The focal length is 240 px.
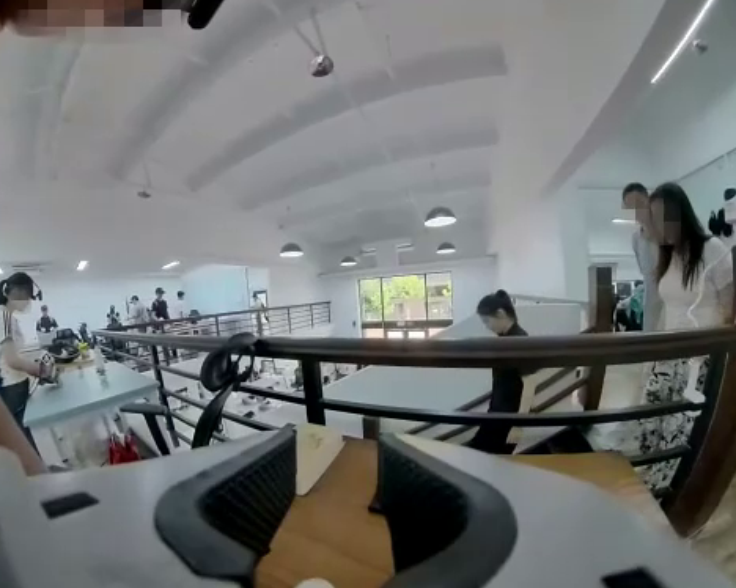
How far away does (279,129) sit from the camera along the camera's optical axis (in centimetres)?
304.0

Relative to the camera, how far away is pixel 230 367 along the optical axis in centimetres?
64.3

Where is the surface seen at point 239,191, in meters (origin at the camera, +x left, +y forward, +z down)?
(2.645, 4.418, -2.232)

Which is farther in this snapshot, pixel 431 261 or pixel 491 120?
pixel 431 261

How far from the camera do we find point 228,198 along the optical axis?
15.194 feet

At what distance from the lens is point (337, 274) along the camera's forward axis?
635.8cm

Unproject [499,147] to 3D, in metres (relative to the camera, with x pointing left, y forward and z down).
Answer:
(-2.217, 3.484, -2.461)

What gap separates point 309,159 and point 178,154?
7.273 feet

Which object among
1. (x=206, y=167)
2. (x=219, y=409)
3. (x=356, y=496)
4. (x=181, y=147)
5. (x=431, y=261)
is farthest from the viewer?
(x=431, y=261)

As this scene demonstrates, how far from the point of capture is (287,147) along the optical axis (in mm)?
3464

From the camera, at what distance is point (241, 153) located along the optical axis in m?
3.35

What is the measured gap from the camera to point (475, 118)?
3.12 metres

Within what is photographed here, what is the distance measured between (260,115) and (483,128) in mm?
3354

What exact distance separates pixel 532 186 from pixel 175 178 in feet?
18.91

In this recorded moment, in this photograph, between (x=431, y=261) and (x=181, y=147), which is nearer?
(x=181, y=147)

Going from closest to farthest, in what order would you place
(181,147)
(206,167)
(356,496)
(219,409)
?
(356,496) → (219,409) → (181,147) → (206,167)

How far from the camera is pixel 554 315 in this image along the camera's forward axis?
5.795 feet

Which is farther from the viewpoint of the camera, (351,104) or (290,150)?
(290,150)

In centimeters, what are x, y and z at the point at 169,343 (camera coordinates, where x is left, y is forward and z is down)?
(116.7, 110.1, 27.6)

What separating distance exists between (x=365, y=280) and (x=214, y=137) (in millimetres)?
4663

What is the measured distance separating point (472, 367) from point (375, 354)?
272mm

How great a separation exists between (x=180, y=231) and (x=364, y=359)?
18.328ft

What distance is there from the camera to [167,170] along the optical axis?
3.16 meters
